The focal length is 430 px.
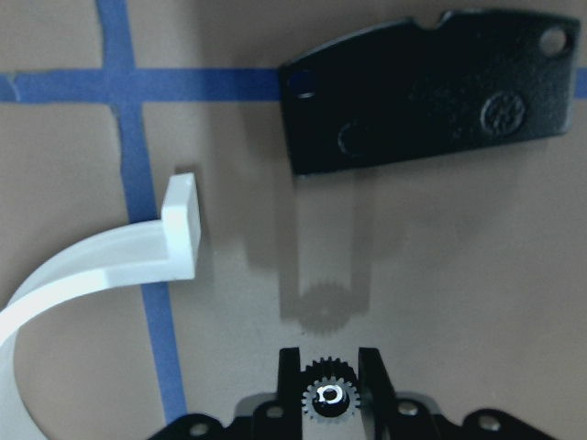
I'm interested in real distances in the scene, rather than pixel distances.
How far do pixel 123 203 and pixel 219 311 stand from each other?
0.06 m

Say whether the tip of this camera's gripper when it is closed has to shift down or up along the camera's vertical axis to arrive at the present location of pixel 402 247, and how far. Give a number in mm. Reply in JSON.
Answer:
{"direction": "up", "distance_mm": 47}

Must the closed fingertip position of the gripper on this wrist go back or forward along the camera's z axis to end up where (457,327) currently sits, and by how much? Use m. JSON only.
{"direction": "forward", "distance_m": 0.024}

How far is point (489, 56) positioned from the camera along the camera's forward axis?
12.3 centimetres

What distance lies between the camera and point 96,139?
0.447 feet

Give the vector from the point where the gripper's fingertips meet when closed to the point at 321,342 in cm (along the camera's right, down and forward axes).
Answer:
(-0.2, -0.6, 2.0)

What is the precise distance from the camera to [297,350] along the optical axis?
0.15 meters

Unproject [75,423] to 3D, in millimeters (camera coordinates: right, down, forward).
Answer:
(-98, 90, 189)

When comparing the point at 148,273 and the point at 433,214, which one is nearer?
the point at 148,273

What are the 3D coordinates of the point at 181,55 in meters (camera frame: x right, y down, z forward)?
(-0.034, -0.050, 0.127)

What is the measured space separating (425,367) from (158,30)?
0.562 ft

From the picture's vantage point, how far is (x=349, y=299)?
0.564ft

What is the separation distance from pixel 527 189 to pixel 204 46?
4.87 inches

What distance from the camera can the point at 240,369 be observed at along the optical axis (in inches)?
7.22

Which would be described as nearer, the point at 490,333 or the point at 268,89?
the point at 268,89

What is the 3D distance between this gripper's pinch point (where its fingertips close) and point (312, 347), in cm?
2.2

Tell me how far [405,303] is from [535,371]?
0.08 m

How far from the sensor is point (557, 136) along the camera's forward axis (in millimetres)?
136

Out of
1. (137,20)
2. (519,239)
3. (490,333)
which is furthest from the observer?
(490,333)

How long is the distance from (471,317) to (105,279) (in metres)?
0.14

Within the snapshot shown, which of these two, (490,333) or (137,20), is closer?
(137,20)

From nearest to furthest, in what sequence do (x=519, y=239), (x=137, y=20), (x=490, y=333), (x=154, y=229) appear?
(x=137, y=20), (x=154, y=229), (x=519, y=239), (x=490, y=333)

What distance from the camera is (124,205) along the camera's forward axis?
0.481 feet

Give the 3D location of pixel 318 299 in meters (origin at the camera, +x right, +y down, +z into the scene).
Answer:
(0.009, 0.031, 0.171)

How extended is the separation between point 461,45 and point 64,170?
0.13m

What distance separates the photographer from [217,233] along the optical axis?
0.505 ft

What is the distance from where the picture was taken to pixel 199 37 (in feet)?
0.41
